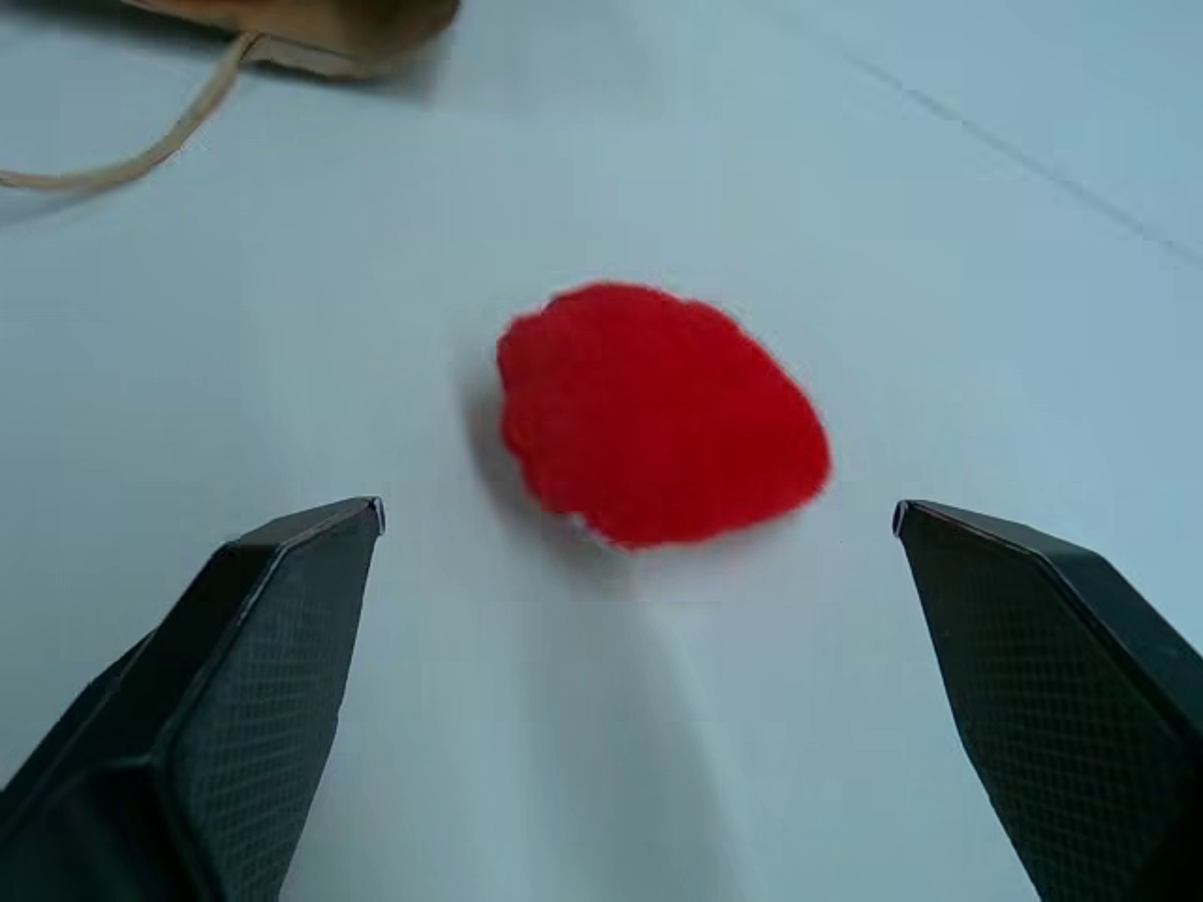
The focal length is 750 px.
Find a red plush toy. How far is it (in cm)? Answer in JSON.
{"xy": [653, 423], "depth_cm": 14.5}
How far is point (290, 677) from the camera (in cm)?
7.1
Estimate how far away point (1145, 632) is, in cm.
6.2
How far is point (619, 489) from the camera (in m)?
0.14
